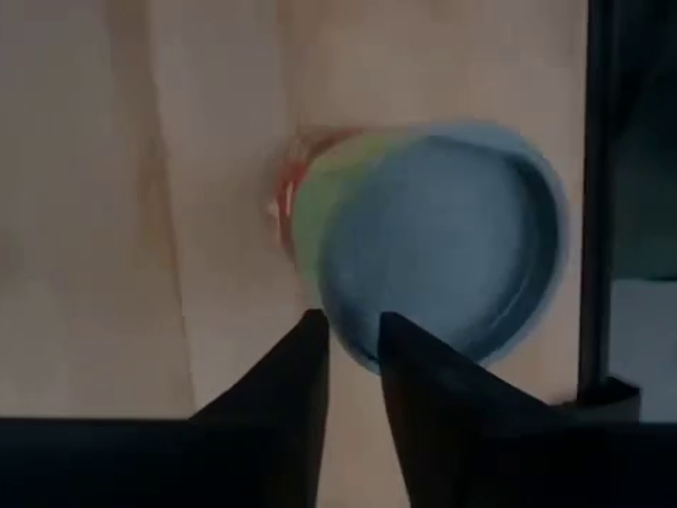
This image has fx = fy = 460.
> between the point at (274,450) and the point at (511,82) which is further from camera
point at (511,82)
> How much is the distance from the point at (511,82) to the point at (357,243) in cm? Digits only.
15.2
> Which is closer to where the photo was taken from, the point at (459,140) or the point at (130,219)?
point at (459,140)
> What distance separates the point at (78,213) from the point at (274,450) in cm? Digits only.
15.4
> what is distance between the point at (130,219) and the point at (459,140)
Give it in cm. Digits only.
12.0
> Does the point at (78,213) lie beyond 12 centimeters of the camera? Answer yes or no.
yes
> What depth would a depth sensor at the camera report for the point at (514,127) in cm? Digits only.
22.2
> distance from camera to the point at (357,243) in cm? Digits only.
11.3
